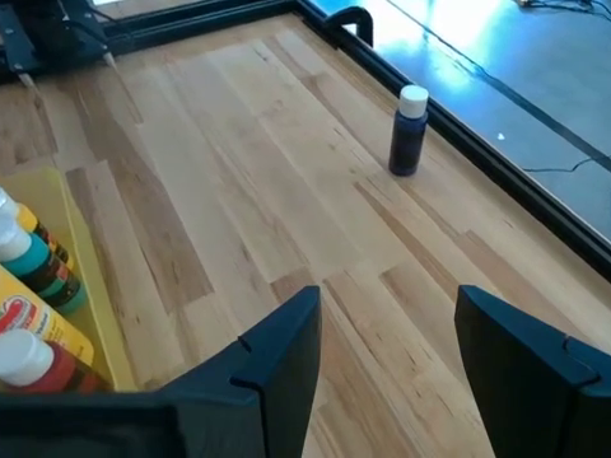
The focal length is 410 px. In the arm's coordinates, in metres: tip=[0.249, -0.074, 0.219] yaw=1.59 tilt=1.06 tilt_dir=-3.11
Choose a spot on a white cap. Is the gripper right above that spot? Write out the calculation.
White cap: pixel (18, 358)
Where the gripper would land: below the picture
Error right in the picture ≈ -0.202 m
Error up in the picture ≈ 0.035 m
Picture right, in the arm's axes = (cos(yaw), sin(yaw)) = (cos(1.59), sin(1.59)) = (-0.019, 1.000)
Picture up, in the arm's axes = (-sin(yaw), cos(yaw)) = (-1.000, -0.019)
Move = error right · picture right + error up · picture up = -0.202 · (-0.019, 1.000) + 0.035 · (-1.000, -0.019) = (-0.031, -0.203) m
Target = tip + move = (0.249, -0.074) + (-0.031, -0.203) = (0.218, -0.277) m
Length of the move = √((-0.031)² + (-0.203)²) = 0.205 m
Lined up (within 0.02 m)? 0.205 ≥ 0.02, so no
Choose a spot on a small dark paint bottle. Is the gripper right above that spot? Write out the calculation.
Small dark paint bottle: pixel (411, 113)
Where the gripper would land: below the picture
Error right in the picture ≈ 0.042 m
Error up in the picture ≈ 0.290 m
Picture right, in the arm's axes = (cos(yaw), sin(yaw)) = (cos(1.59), sin(1.59)) = (-0.019, 1.000)
Picture up, in the arm's axes = (-sin(yaw), cos(yaw)) = (-1.000, -0.019)
Move = error right · picture right + error up · picture up = 0.042 · (-0.019, 1.000) + 0.290 · (-1.000, -0.019) = (-0.291, 0.036) m
Target = tip + move = (0.249, -0.074) + (-0.291, 0.036) = (-0.042, -0.038) m
Length of the move = √((-0.291)² + 0.036²) = 0.293 m
Lined up (within 0.02 m)? 0.293 ≥ 0.02, so no
